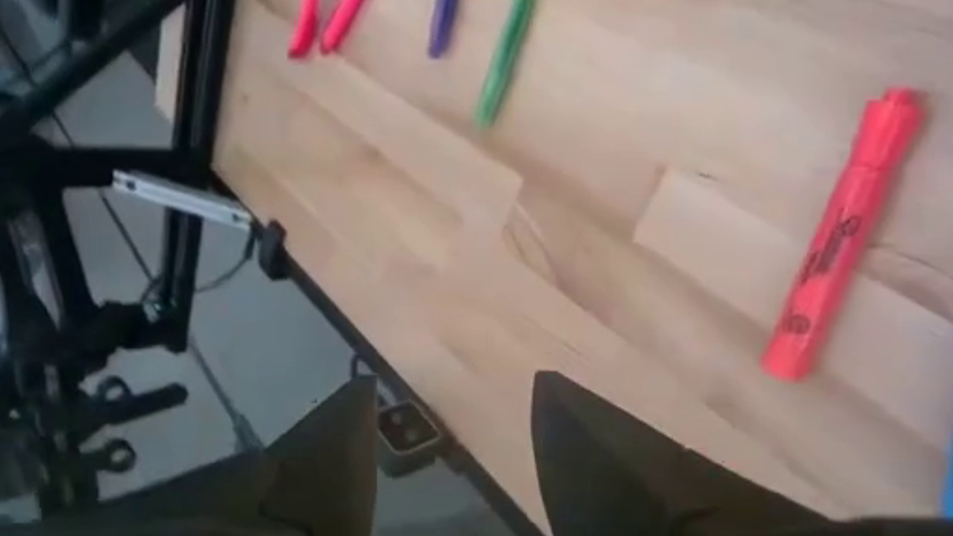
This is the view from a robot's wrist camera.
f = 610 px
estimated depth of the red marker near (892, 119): 22.4cm
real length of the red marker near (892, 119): 12.0cm
